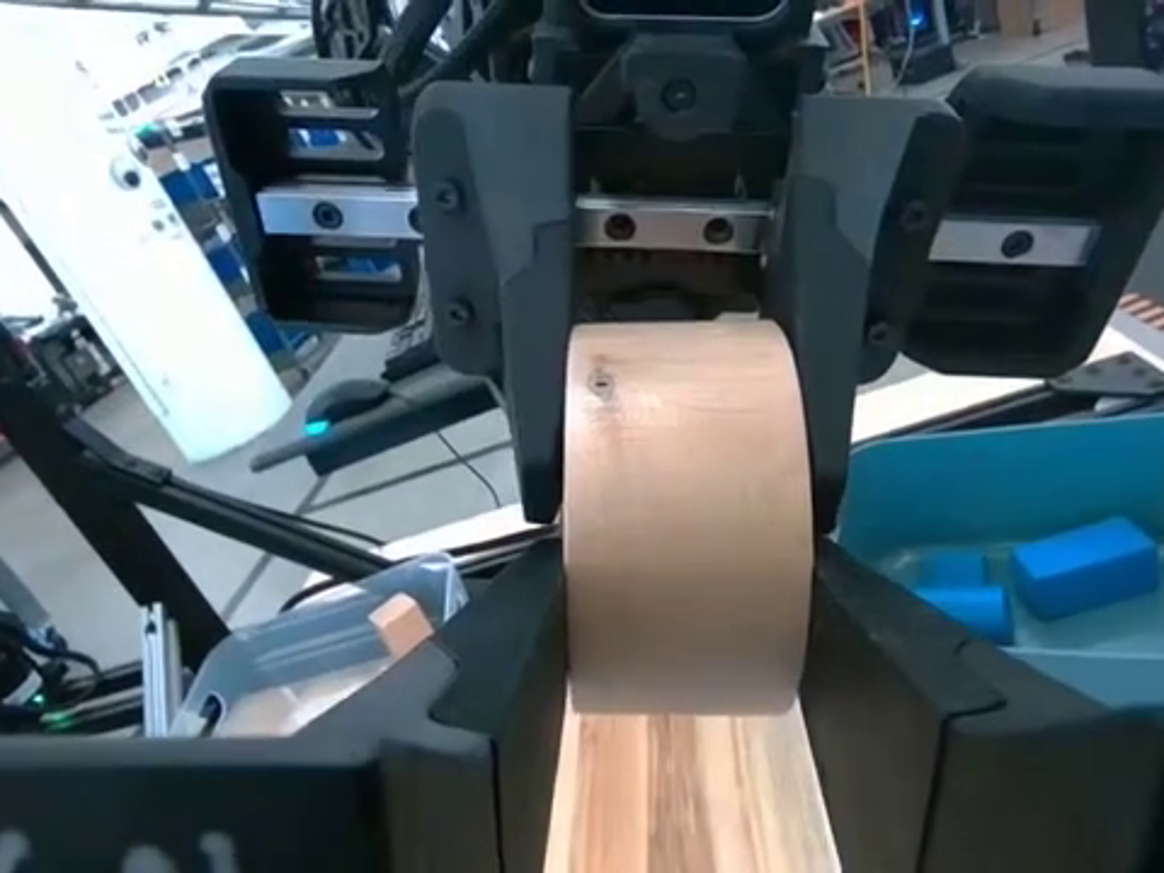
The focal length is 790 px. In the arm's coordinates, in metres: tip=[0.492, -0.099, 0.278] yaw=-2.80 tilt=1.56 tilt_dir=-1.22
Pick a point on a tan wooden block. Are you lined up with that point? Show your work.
Tan wooden block: at (682, 508)
Going straight down, the gripper lands at: (664, 577)
Gap right in the picture ≈ 0.005 m
Gap up in the picture ≈ -0.006 m (as if seen from straight overhead; perspective puts the point's pixel above the landing spot)
Picture right, in the arm's axes = (cos(yaw), sin(yaw)) = (cos(-2.80), sin(-2.80)) = (-0.942, -0.335)
Picture up, in the arm's axes = (-sin(yaw), cos(yaw)) = (0.335, -0.942)
Move = gap right × picture right + gap up × picture up = 0.005 × (-0.942, -0.335) + (-0.006) × (0.335, -0.942) = (-0.007, 0.004) m
Goal = tip + move = (0.492, -0.099) + (-0.007, 0.004) = (0.485, -0.095) m
Distance to move = √((-0.007)² + 0.004²) = 0.008 m
Lined up (within 0.02 m)? 0.008 < 0.02, so yes
